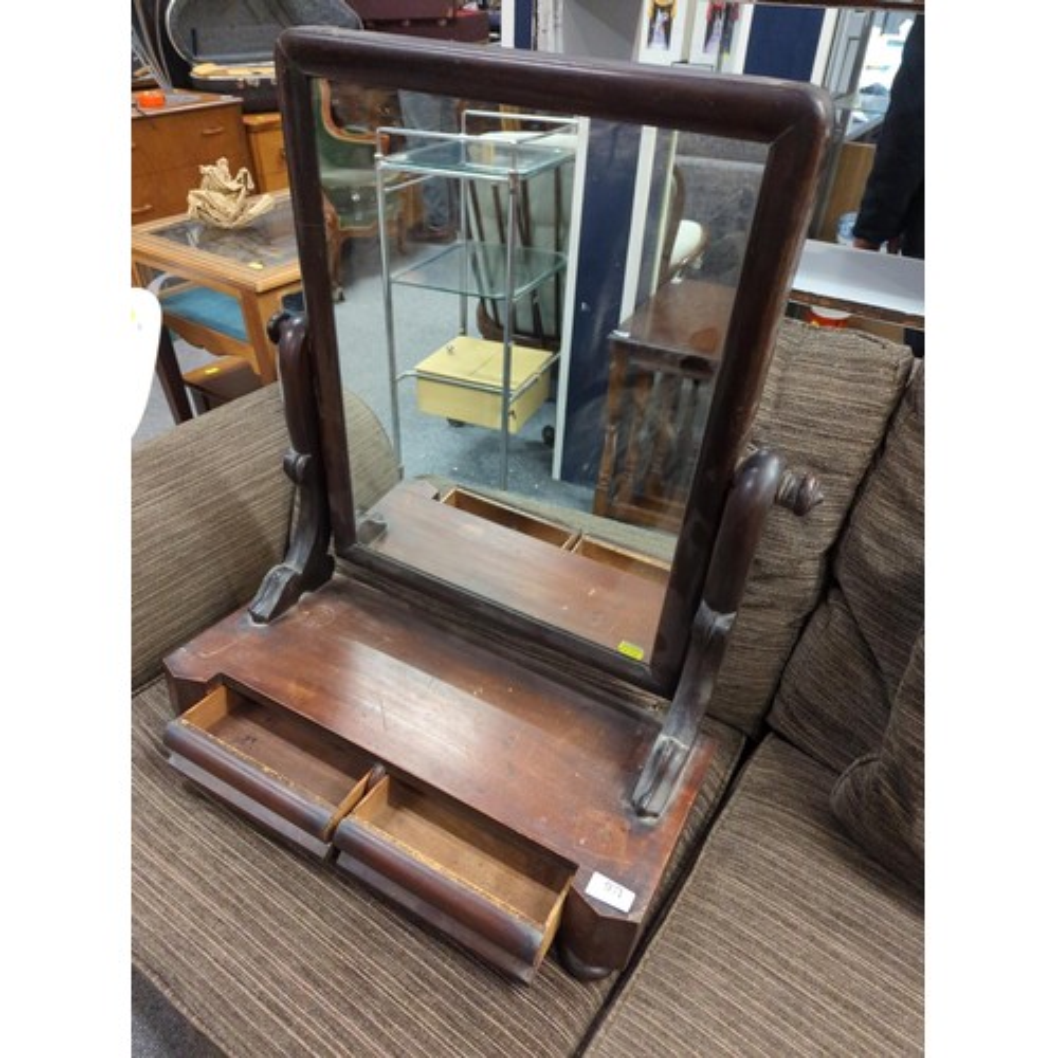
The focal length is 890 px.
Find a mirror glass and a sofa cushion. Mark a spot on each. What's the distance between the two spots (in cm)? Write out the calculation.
Mirror glass: at (534, 339), depth ≈ 90.1 cm
Sofa cushion: at (819, 443), depth ≈ 88.3 cm
Gap across the image ≈ 30.4 cm
Depth gap = 90.1 − 88.3 = 1.8 cm
Total distance = √(gap across the image² + depth gap²) = √(30.4² + 1.8²) = 30.5 cm
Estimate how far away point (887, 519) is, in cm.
85.4
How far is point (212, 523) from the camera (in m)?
0.990
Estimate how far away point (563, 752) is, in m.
0.801
